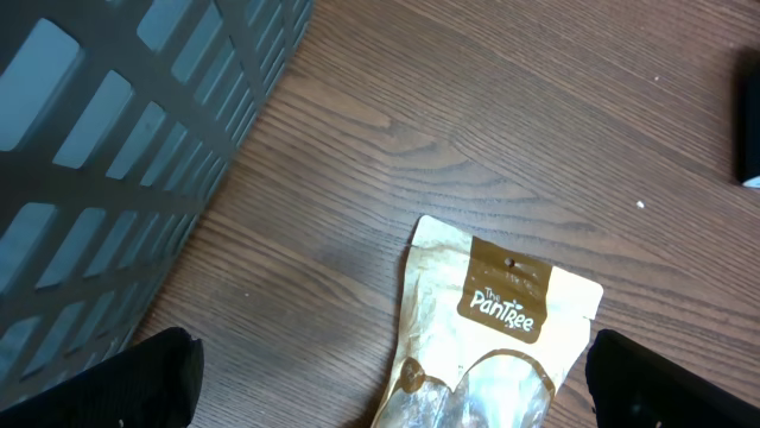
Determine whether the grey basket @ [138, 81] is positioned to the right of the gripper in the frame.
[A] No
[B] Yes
[A] No
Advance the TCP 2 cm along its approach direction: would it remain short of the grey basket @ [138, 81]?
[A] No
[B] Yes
[B] Yes
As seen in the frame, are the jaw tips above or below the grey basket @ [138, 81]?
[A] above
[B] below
[B] below
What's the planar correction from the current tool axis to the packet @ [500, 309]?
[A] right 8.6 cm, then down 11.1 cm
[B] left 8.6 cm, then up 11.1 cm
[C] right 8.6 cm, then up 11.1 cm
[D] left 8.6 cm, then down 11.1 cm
[A] right 8.6 cm, then down 11.1 cm
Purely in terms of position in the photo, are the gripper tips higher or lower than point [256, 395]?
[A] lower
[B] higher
[B] higher
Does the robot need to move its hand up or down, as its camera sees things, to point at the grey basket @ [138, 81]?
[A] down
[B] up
[B] up
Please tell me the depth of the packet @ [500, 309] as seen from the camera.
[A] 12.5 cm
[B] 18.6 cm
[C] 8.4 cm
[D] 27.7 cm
[D] 27.7 cm
